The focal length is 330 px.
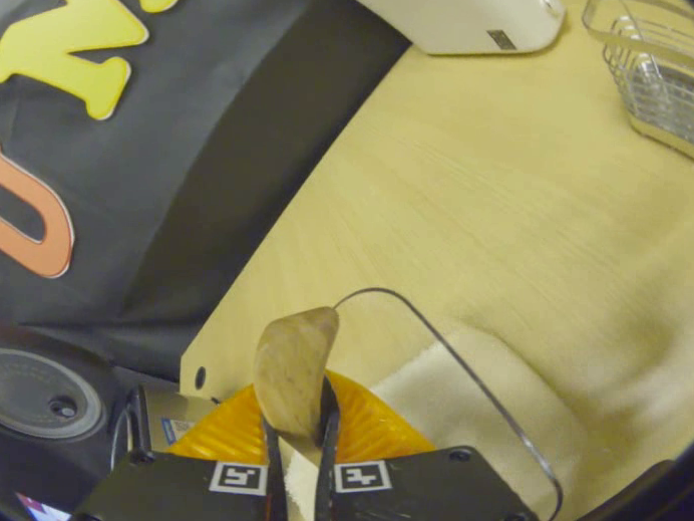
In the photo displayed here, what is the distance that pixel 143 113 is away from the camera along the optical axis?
0.394 metres

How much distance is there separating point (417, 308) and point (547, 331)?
120 millimetres

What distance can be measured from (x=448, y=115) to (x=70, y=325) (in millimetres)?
1052

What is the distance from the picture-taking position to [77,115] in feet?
1.162

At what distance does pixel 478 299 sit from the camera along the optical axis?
244 mm

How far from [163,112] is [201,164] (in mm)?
119

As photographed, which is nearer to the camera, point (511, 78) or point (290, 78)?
point (511, 78)

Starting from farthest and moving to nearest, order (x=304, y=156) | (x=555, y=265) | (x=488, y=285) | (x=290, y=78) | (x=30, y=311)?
(x=30, y=311) → (x=304, y=156) → (x=290, y=78) → (x=488, y=285) → (x=555, y=265)

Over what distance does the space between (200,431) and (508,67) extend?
0.449 m

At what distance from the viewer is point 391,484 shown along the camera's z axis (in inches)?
2.45

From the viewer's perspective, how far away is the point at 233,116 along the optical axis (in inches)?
17.39

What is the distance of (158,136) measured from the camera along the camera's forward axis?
1.406 ft

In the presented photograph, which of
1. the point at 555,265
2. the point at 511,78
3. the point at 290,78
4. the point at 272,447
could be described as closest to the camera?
the point at 272,447

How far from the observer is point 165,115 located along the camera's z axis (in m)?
0.408

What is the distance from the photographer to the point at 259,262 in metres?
0.579

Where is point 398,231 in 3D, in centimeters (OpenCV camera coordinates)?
(5.5, -3.5, 34.4)

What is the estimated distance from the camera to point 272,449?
8.1 cm

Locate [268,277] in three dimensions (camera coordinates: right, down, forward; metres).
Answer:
(-0.125, 0.031, 0.522)

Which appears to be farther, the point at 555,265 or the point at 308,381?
the point at 555,265

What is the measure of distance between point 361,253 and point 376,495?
0.324 metres

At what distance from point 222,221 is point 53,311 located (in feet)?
2.022

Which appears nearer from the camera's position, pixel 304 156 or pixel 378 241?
pixel 378 241

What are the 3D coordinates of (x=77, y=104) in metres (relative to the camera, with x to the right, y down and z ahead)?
(-0.415, -0.291, 0.340)
